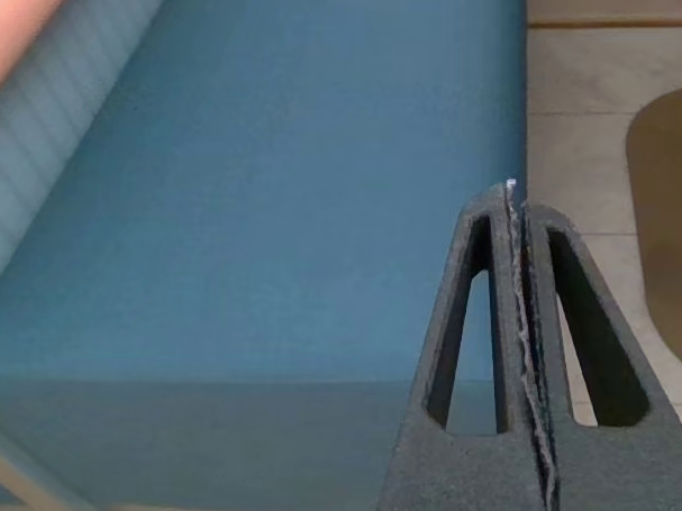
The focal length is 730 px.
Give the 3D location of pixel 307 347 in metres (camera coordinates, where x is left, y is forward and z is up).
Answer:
(0.026, 0.609, -0.075)

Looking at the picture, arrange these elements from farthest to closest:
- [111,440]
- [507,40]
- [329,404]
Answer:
[507,40], [111,440], [329,404]

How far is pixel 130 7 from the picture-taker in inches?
37.01

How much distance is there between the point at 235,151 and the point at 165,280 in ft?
0.55

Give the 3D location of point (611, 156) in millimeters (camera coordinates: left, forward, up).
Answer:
(-492, 1285, 181)

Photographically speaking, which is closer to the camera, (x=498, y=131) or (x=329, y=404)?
(x=329, y=404)

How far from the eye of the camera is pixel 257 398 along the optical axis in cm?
62.4

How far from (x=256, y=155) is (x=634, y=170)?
78.2 centimetres

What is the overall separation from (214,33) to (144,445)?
19.52 inches

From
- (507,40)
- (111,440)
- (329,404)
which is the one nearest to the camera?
(329,404)

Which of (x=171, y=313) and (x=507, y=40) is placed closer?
(x=171, y=313)

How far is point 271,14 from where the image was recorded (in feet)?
3.09

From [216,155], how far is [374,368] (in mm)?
309

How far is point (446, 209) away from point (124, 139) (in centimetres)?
36.3

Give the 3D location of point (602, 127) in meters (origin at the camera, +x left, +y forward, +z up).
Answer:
(-0.494, 1.338, 0.243)

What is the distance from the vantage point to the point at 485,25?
2.812 ft

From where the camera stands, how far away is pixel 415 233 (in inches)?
26.32

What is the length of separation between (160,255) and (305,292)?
0.15m

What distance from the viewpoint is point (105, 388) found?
635mm

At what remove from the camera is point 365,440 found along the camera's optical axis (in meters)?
0.67

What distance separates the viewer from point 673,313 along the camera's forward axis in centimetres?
106.2

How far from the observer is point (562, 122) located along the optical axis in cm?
136.4

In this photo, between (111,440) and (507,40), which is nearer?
(111,440)
